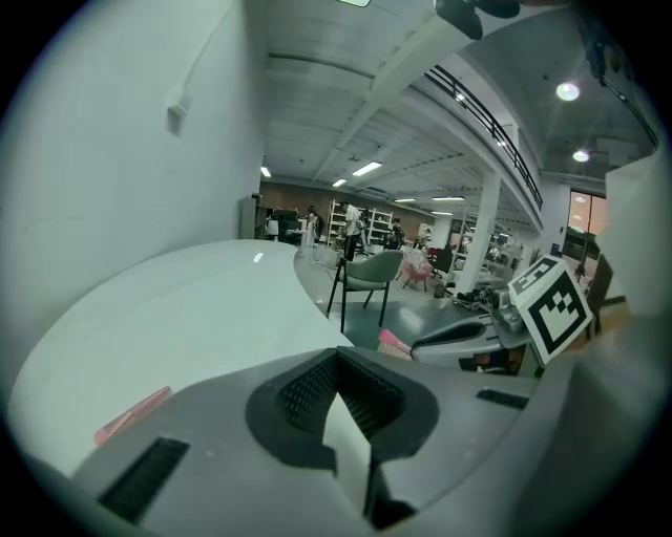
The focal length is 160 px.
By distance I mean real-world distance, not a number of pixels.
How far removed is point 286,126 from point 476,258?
4240mm

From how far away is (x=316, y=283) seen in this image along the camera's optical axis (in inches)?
111.10

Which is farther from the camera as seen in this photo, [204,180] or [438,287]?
[438,287]

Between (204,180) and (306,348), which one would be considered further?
(204,180)

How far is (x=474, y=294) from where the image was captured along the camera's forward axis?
7.761 ft

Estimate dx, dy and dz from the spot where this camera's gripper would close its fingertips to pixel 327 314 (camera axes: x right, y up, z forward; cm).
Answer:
(-7.9, -39.1, 148.3)

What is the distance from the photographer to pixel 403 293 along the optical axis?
10.183 ft

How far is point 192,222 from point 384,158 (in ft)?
13.51

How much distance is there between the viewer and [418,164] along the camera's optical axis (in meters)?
3.14

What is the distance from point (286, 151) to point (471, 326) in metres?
4.72

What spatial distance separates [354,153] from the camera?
3267 millimetres

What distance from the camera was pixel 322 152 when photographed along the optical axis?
11.080 feet

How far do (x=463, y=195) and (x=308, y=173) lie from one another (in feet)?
16.22

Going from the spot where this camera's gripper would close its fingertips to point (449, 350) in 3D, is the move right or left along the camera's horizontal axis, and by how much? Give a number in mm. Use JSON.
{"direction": "right", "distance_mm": 112}

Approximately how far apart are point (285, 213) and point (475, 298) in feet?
14.87

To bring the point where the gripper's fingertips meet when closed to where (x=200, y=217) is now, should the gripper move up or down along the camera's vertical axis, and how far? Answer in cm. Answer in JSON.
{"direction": "up", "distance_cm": 34.3}

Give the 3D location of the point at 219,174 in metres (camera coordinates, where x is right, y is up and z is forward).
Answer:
(-0.747, 0.633, 0.817)

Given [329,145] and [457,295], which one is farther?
[329,145]

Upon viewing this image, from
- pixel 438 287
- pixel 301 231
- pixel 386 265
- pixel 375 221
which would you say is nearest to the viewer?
pixel 386 265

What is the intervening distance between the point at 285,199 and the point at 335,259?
2.88 m

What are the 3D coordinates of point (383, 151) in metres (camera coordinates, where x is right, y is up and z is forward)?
(1.087, 2.617, 2.920)

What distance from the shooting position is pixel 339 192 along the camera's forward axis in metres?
5.02

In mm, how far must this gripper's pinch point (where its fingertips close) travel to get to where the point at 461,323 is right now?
185

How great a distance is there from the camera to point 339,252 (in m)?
4.12

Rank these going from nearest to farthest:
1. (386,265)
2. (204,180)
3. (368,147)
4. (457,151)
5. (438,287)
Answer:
(204,180) → (386,265) → (457,151) → (368,147) → (438,287)

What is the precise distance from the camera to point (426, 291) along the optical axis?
11.217ft

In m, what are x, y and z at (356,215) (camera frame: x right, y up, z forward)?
(0.506, 1.251, 3.458)
